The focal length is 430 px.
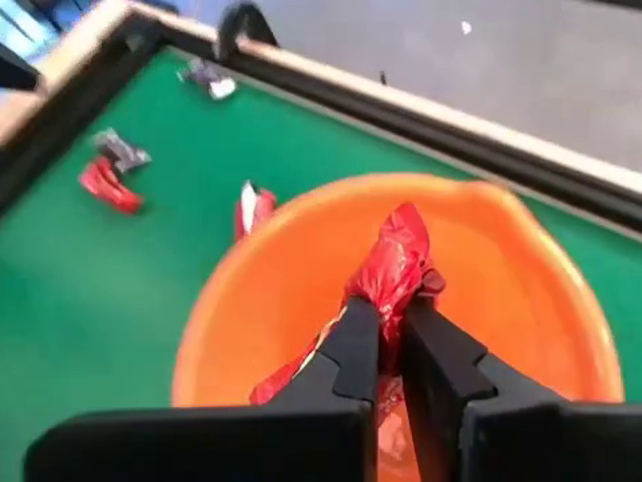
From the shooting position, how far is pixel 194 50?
1.635 ft

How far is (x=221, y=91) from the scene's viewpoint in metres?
0.448

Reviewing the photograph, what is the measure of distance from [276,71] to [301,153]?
0.104m

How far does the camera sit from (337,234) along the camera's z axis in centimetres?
21.4

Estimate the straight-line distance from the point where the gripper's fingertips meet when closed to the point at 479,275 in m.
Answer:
0.114

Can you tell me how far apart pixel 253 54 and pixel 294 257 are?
321 mm

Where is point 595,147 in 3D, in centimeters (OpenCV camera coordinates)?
(80.1, -27.1, 119.6)

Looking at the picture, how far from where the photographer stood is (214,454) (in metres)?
0.037

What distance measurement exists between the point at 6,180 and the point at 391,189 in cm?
47.9

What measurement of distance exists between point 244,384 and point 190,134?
317 millimetres

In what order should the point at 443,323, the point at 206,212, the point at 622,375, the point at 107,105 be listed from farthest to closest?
the point at 107,105 → the point at 206,212 → the point at 622,375 → the point at 443,323

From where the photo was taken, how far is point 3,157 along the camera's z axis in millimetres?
513

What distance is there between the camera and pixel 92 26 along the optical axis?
1.983 feet

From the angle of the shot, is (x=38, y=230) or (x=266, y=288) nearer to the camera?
(x=266, y=288)

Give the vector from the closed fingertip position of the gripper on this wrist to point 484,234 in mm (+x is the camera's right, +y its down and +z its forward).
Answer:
(52, -21, 77)

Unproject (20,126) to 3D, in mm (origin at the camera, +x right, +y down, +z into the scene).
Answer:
(-348, -133, 529)

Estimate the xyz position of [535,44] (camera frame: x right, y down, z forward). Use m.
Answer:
(0.734, -0.671, 1.421)

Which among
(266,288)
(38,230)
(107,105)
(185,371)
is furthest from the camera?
(107,105)

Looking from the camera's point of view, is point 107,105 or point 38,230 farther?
point 107,105

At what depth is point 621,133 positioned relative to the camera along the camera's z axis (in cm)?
118.8

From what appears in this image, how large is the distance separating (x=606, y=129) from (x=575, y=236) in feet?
3.889

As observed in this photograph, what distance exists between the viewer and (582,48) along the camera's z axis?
1357 millimetres

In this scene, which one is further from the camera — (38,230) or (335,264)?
(38,230)

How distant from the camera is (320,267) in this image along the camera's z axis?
22.5cm

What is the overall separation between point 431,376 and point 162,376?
12.36 inches

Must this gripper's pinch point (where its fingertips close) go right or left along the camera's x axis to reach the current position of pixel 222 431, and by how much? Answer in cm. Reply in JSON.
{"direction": "left", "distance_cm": 2.7}

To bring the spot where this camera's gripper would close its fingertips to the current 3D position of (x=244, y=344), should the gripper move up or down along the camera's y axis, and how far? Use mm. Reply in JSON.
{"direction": "down", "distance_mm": 30}
